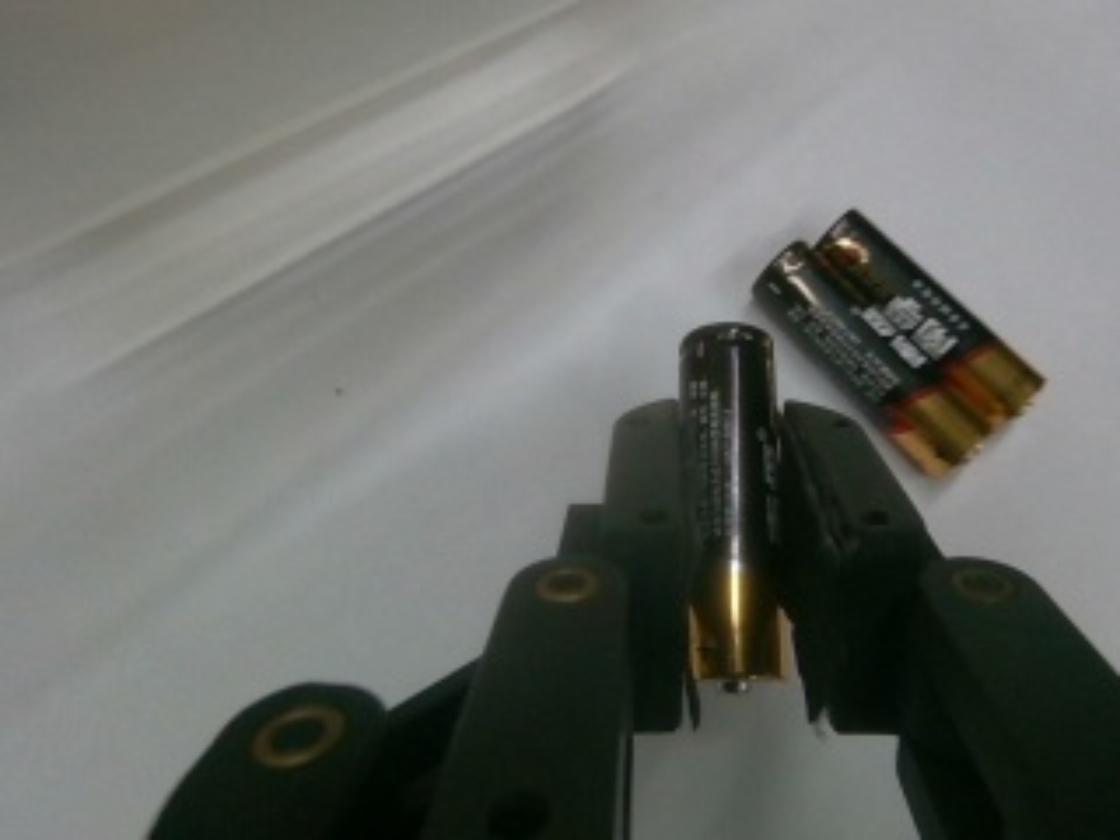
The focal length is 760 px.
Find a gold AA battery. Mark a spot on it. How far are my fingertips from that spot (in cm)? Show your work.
Where the fingertips would meet: pixel (722, 470), depth ≈ 11.4 cm
Gold AA battery: pixel (726, 379), depth ≈ 9.7 cm
Ahead = object depth - fingertip depth = 9.7 - 11.4 = -1.7 cm
Right of the fingertips ≈ -0.1 cm
Down from the fingertips ≈ -1.3 cm
Distance = sqrt(ahead^2 + right^2 + down^2) = sqrt((-1.7)^2 + (-0.1)^2 + (-1.3)^2) = 2.1 cm
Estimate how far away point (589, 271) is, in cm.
14.1
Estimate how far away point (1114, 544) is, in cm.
14.4
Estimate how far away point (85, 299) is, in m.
0.119
